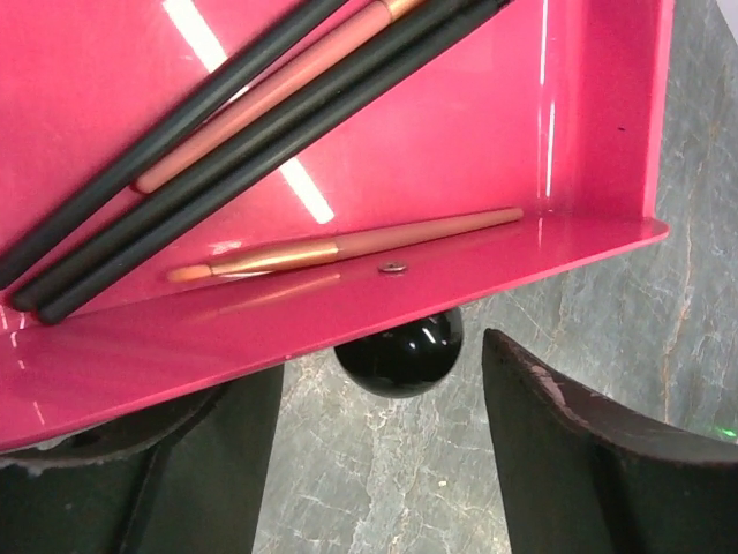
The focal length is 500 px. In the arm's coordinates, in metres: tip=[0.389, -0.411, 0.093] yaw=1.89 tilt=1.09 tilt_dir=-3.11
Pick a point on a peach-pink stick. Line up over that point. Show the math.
Peach-pink stick: pixel (271, 92)
Going straight down, the gripper lands at: (380, 340)
Offset right in the image: about -0.046 m
Offset up in the image: about 0.050 m
Image right, in the arm's axes = (cos(yaw), sin(yaw)) = (cos(1.89), sin(1.89)) = (-0.314, 0.949)
Image up, in the arm's axes = (-sin(yaw), cos(yaw)) = (-0.949, -0.314)
Move = offset right * image right + offset up * image up = -0.046 * (-0.314, 0.949) + 0.050 * (-0.949, -0.314) = (-0.033, -0.059) m
New position = tip + move = (0.389, -0.411) + (-0.033, -0.059) = (0.356, -0.470) m
Length of the move = sqrt((-0.033)^2 + (-0.059)^2) = 0.068 m
Lined up before the move (within 0.02 m)? 0.068 >= 0.02, so no
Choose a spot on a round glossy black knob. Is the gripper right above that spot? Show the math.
Round glossy black knob: pixel (399, 350)
Going straight down, the gripper lands at: (380, 340)
Offset right in the image: about -0.019 m, after correcting for the viewing angle (in raw pixels, the point is right of the landing spot)
Offset up in the image: about -0.002 m
Image right, in the arm's axes = (cos(yaw), sin(yaw)) = (cos(1.89), sin(1.89)) = (-0.314, 0.949)
Image up, in the arm's axes = (-sin(yaw), cos(yaw)) = (-0.949, -0.314)
Move = offset right * image right + offset up * image up = -0.019 * (-0.314, 0.949) + (-0.002) * (-0.949, -0.314) = (0.008, -0.017) m
New position = tip + move = (0.389, -0.411) + (0.008, -0.017) = (0.397, -0.428) m
Length of the move = sqrt(0.008^2 + (-0.017)^2) = 0.019 m
Lined up (within 0.02 m)? 0.019 < 0.02, so yes
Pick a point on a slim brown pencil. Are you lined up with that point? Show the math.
Slim brown pencil: pixel (352, 245)
Going straight down, the gripper lands at: (380, 340)
Offset right in the image: about -0.023 m
Offset up in the image: about 0.022 m
Image right, in the arm's axes = (cos(yaw), sin(yaw)) = (cos(1.89), sin(1.89)) = (-0.314, 0.949)
Image up, in the arm's axes = (-sin(yaw), cos(yaw)) = (-0.949, -0.314)
Move = offset right * image right + offset up * image up = -0.023 * (-0.314, 0.949) + 0.022 * (-0.949, -0.314) = (-0.014, -0.029) m
New position = tip + move = (0.389, -0.411) + (-0.014, -0.029) = (0.375, -0.440) m
Length of the move = sqrt((-0.014)^2 + (-0.029)^2) = 0.032 m
Lined up (within 0.02 m)? 0.032 >= 0.02, so no
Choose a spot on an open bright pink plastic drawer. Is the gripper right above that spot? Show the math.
Open bright pink plastic drawer: pixel (179, 335)
Going straight down, the gripper lands at: (380, 340)
Offset right in the image: about -0.061 m
Offset up in the image: about 0.001 m
Image right, in the arm's axes = (cos(yaw), sin(yaw)) = (cos(1.89), sin(1.89)) = (-0.314, 0.949)
Image up, in the arm's axes = (-sin(yaw), cos(yaw)) = (-0.949, -0.314)
Move = offset right * image right + offset up * image up = -0.061 * (-0.314, 0.949) + 0.001 * (-0.949, -0.314) = (0.018, -0.058) m
New position = tip + move = (0.389, -0.411) + (0.018, -0.058) = (0.407, -0.469) m
Length of the move = sqrt(0.018^2 + (-0.058)^2) = 0.061 m
Lined up (within 0.02 m)? 0.061 >= 0.02, so no
